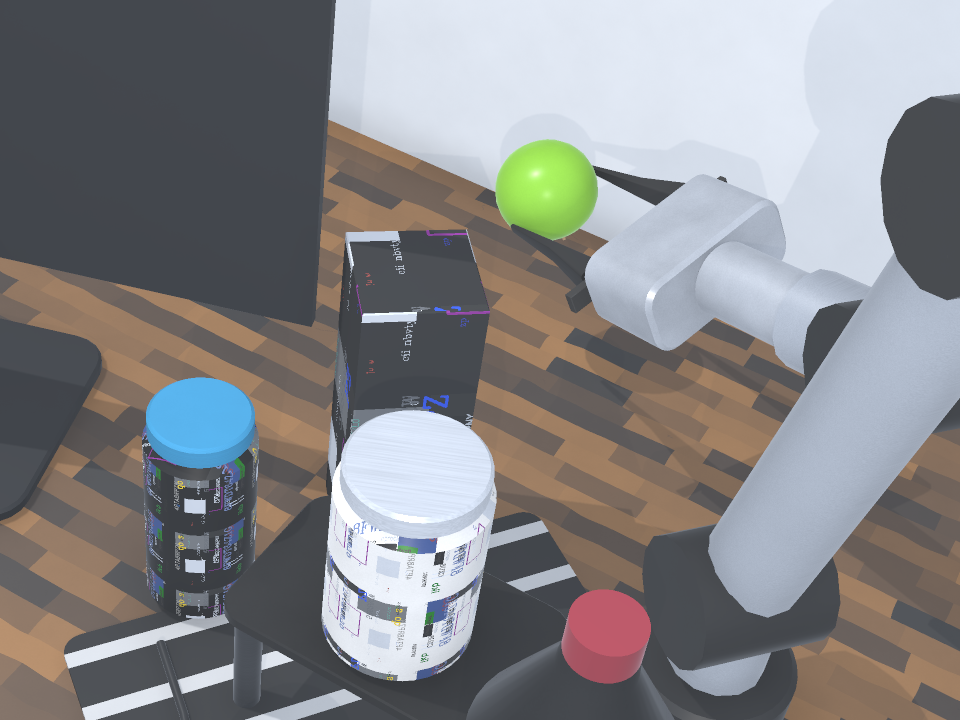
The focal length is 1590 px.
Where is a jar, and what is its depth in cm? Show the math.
Pixel: (199, 494)
Endpoints: (144, 498), (256, 498)
Span in the image = 256 - 144 = 112 px
Physical span ≈ 6.1 cm
Depth = focal length * physical span / span in the image = 1590 * 6.1 / 112 = 86.6 cm
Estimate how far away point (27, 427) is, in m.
1.015
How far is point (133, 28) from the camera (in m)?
0.805
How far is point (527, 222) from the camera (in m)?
1.020
